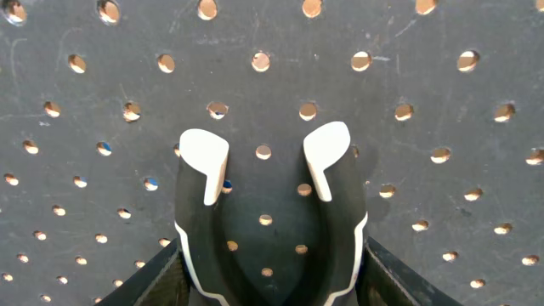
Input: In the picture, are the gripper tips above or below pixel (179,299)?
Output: The gripper tips appear above pixel (179,299) in the picture.
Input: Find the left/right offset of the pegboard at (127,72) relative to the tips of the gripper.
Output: From here, 4.2 cm left.
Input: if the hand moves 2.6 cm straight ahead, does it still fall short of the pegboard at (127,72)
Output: no
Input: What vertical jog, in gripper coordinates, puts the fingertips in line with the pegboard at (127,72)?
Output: Shift 6.0 cm up.
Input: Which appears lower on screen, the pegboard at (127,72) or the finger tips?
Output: The finger tips are lower in the image.
